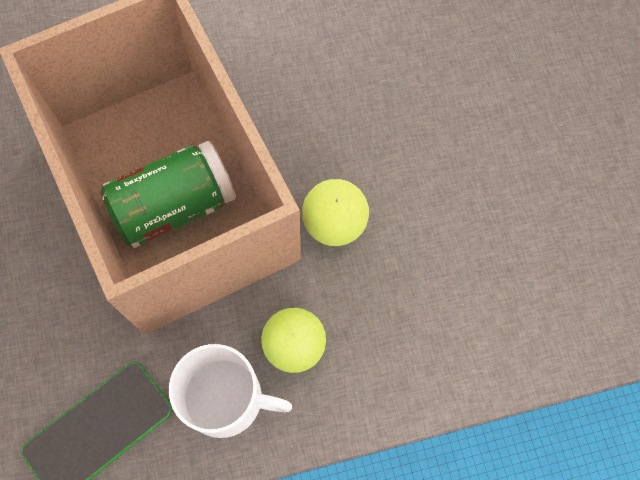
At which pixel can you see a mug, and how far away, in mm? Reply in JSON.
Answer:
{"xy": [218, 392], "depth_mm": 830}

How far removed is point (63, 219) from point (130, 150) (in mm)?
117

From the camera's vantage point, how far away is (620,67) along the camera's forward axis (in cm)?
97.4

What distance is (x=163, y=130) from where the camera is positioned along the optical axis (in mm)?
930

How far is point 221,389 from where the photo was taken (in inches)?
32.72

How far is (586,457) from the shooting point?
1.450 m

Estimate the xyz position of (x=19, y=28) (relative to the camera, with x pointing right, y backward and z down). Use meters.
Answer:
(-0.395, -0.975, -0.278)

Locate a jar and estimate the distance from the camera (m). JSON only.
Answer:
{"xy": [167, 194], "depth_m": 0.820}

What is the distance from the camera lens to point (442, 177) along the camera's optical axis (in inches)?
36.24

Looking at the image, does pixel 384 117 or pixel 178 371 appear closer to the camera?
pixel 178 371

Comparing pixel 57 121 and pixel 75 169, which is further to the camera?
pixel 57 121

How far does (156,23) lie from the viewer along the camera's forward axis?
33.00 inches

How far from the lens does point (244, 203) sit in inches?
35.51

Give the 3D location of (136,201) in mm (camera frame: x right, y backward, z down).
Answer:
(-201, -815, -42)

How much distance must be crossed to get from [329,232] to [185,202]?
0.164m

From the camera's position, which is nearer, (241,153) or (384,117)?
(241,153)

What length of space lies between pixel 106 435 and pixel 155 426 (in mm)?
53

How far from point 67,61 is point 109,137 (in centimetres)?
12.5

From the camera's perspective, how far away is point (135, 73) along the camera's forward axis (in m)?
0.903
